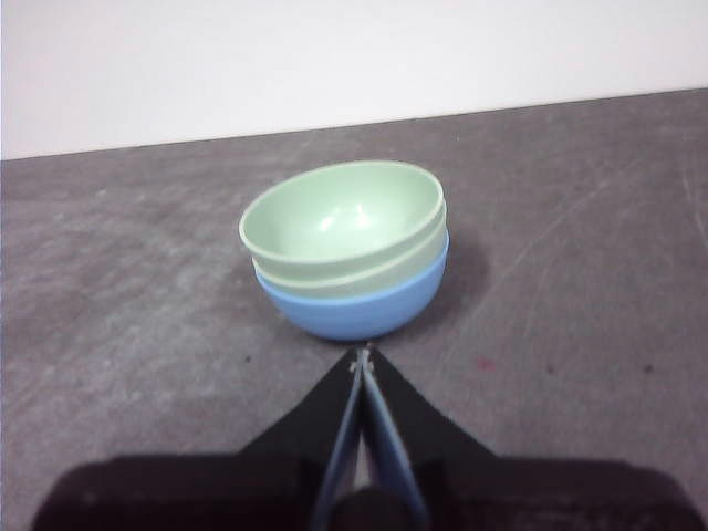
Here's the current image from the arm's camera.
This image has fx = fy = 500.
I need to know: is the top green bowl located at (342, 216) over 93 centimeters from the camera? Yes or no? no
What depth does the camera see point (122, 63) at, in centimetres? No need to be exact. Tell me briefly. Depth: 78 centimeters.
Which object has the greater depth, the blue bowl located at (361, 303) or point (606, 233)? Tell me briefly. point (606, 233)
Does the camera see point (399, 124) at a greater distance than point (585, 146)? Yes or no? yes
